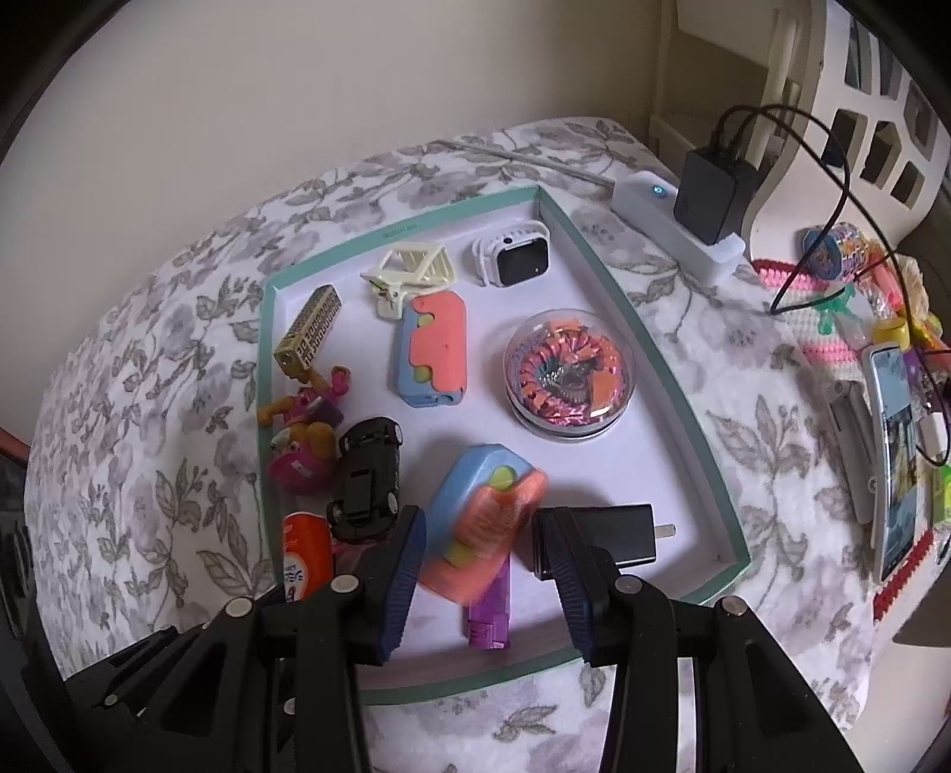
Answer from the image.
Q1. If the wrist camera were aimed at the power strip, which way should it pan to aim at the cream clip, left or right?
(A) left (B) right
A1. A

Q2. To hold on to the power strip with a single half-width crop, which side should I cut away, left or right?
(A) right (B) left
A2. B

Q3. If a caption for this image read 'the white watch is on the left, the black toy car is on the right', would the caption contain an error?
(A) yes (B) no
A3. A

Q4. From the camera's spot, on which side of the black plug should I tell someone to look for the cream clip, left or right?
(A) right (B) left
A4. B

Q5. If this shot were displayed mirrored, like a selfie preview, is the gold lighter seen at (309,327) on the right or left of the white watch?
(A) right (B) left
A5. A

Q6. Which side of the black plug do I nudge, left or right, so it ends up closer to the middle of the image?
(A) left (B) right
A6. B

